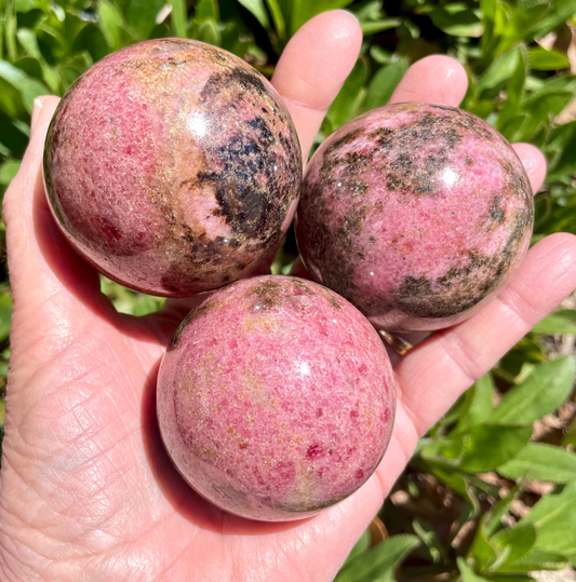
Query: From this vantage point, how far off is the polished stone sphere at pixel <172, 166>?
Result: 19.1 centimetres.
Query: I'm curious how wide the polished stone sphere at pixel <172, 166> is.
Result: 5.8 centimetres.
Query: what is distance of the green leaf at pixel <478, 447> to the camera
Result: 26.3 centimetres.
Query: Does a 2.7 centimetres opening suffice to grasp the green leaf at pixel <478, 447> across its width? (yes/no)
Result: Yes.
